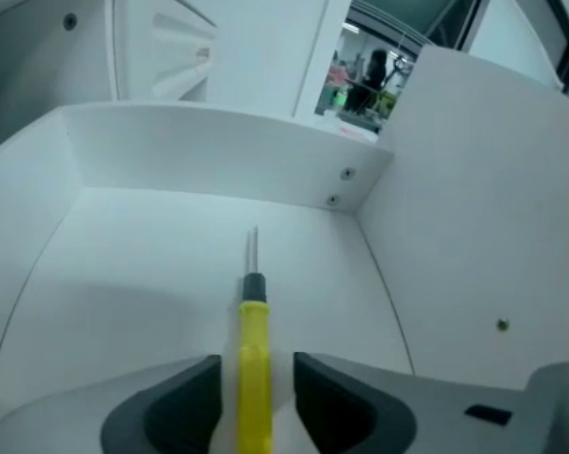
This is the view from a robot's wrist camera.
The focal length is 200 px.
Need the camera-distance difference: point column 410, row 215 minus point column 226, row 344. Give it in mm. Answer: 55 mm
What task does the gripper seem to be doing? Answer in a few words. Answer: Picking up or placing a screwdriver
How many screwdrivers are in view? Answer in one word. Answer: One
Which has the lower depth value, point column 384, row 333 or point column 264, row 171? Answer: point column 384, row 333
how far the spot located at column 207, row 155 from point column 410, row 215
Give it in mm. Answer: 165 mm
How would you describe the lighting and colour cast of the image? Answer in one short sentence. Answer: The light is soft and a bit dim, with a cool blue-green tint.
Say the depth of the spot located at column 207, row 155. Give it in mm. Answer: 155 mm
